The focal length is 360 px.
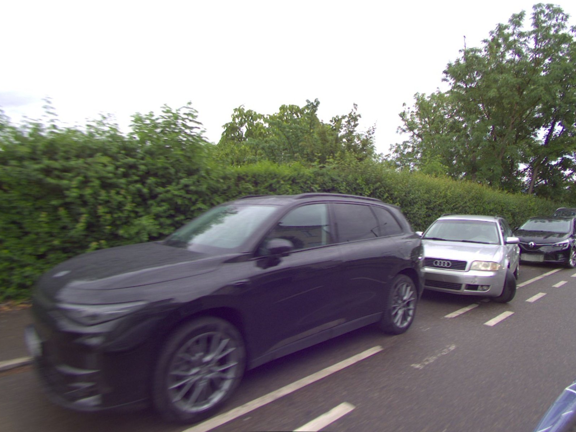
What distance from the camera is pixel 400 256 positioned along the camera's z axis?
14.4 feet

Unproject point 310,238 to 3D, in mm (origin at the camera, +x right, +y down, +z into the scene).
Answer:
(269, 250, 4189)

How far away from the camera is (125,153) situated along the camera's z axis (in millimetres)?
5986

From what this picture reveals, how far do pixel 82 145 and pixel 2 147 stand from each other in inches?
41.2

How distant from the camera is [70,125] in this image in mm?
5425

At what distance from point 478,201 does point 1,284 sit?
52.9ft

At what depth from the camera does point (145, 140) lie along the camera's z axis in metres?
6.85

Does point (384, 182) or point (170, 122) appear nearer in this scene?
point (170, 122)

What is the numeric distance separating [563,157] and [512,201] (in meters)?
11.1

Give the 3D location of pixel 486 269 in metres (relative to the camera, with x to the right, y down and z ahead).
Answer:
(3.15, 0.81, 5.66)

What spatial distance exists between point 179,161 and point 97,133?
1340 millimetres

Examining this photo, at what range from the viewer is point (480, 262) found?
19.3 feet

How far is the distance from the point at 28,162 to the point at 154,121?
228cm

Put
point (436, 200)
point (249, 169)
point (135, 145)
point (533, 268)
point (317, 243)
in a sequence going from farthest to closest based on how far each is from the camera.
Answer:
point (436, 200)
point (533, 268)
point (249, 169)
point (135, 145)
point (317, 243)

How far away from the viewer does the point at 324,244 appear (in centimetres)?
358

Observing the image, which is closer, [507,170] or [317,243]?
[317,243]

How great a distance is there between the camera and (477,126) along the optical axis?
68.9 feet

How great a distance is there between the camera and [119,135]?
596 centimetres

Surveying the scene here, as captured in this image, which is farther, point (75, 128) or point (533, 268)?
point (533, 268)

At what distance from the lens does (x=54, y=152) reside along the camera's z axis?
537 cm

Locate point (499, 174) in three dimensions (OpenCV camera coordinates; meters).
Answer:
(14.03, -2.62, 23.55)

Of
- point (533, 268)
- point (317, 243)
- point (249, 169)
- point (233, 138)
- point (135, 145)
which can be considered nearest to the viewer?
point (317, 243)

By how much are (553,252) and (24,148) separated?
12.4 meters
